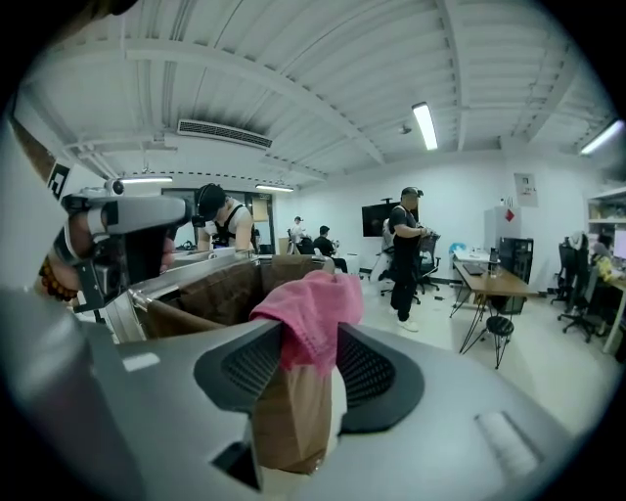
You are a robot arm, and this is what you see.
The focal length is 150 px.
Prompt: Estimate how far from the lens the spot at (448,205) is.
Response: 7.2 feet.

